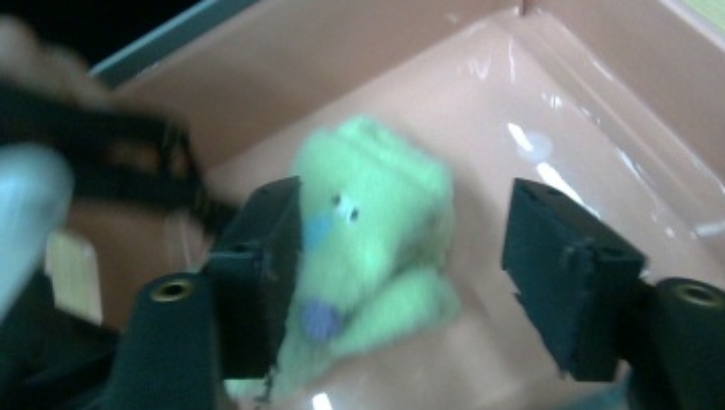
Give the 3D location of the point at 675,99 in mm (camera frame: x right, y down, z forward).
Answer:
(130, -44, 180)

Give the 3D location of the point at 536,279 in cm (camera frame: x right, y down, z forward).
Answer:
(3.5, 1.5, 8.9)

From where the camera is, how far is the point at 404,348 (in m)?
0.19

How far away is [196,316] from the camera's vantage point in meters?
0.06

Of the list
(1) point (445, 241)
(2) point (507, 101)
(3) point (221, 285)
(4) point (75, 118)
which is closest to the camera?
(3) point (221, 285)

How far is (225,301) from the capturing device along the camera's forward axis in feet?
0.24

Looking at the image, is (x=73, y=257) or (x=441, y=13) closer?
(x=73, y=257)

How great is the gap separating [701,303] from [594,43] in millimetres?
183

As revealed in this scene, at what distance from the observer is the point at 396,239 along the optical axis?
16.3cm

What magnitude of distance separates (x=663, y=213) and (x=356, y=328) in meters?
0.14

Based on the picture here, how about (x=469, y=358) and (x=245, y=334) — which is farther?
(x=469, y=358)

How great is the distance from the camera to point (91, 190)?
111mm

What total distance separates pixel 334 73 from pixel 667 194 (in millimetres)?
167

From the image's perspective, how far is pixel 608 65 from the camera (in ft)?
0.69

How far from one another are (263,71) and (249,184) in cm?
6.5

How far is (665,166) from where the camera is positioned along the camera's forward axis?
0.615ft

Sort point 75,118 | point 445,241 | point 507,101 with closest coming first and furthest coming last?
point 75,118 → point 445,241 → point 507,101

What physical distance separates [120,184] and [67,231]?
0.350 ft

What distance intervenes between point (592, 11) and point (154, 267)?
251mm

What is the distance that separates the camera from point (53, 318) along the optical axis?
0.360 feet

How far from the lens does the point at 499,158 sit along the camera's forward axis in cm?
21.2

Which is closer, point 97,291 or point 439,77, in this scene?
point 97,291

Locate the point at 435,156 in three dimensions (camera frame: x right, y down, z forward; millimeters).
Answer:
(37, -25, 222)
